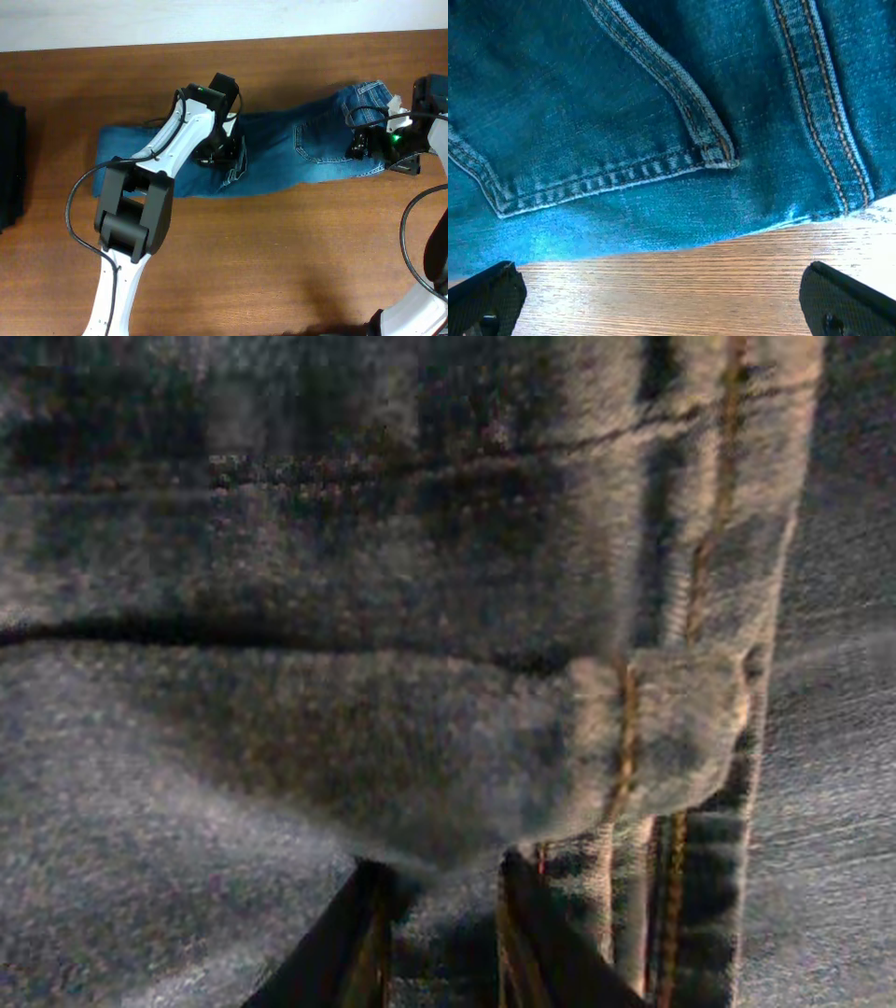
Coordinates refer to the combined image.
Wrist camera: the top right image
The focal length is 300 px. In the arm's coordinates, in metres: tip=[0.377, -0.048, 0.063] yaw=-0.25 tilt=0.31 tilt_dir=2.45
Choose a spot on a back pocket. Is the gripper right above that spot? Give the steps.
Back pocket: at (581, 122)
Where the gripper would land: (692, 208)
Gap right in the image ≈ -0.060 m
Gap up in the image ≈ 0.037 m
Image right, in the arm's axes = (cos(yaw), sin(yaw)) = (cos(-0.25), sin(-0.25)) = (0.969, -0.247)
Image up, in the arm's axes = (-sin(yaw), cos(yaw)) = (0.247, 0.969)
Move = gap right × image right + gap up × image up = -0.060 × (0.969, -0.247) + 0.037 × (0.247, 0.969) = (-0.049, 0.051) m
Goal = tip + move = (0.377, -0.048) + (-0.049, 0.051) = (0.328, 0.003) m
Length of the move = √((-0.049)² + 0.051²) = 0.071 m
Lined up (within 0.02 m)? 0.071 ≥ 0.02, so no
